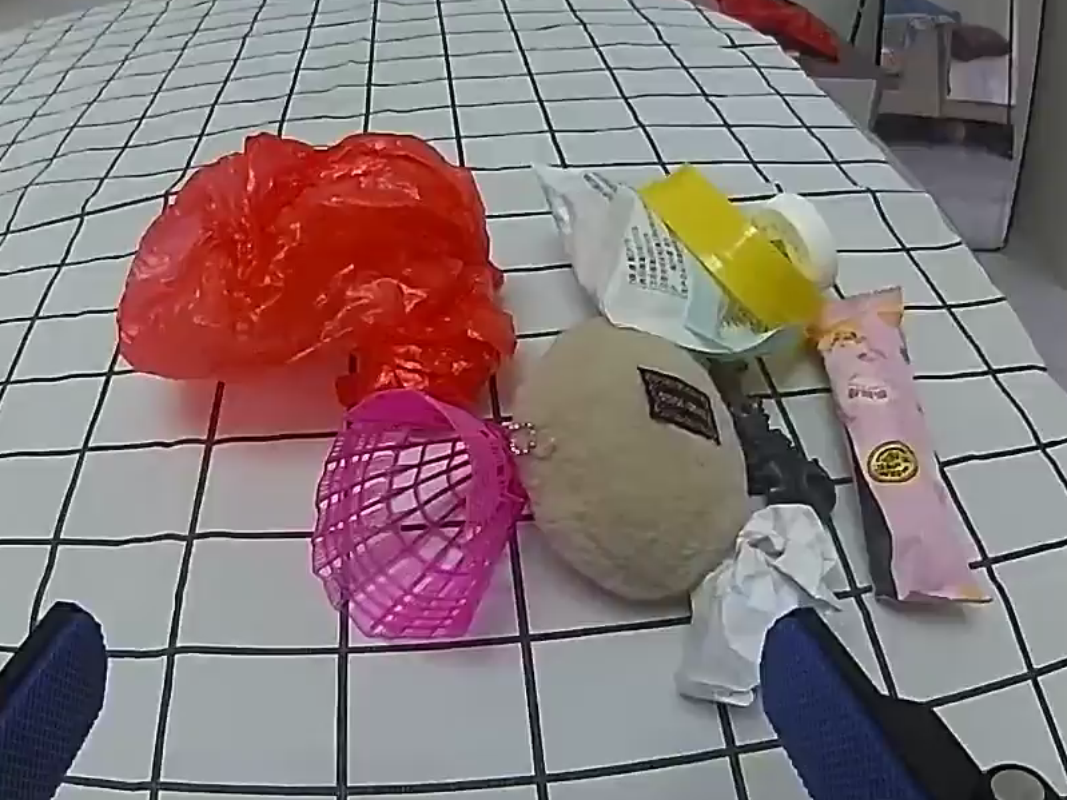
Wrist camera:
Scanning the photo bottom row first and moving up, which gets encountered later, the white printed packet at <649, 271> or the long pink snack wrapper?
the white printed packet
Compared with the long pink snack wrapper, which side edge of the frame is the white printed packet at <649, 271> farther from, left or right?
right
Suppose the picture is drawn on a screen starting at its top row. Which shows up first, the long pink snack wrapper or the white printed packet at <649, 271>?
the white printed packet
In image terms, which way, right or left, should the gripper shift to go from the white printed packet at <649, 271> over to the long pink snack wrapper?
right
Which vertical rule-of-thirds line is the crumpled red plastic bag at <309, 258> nearer to: right or left?
left
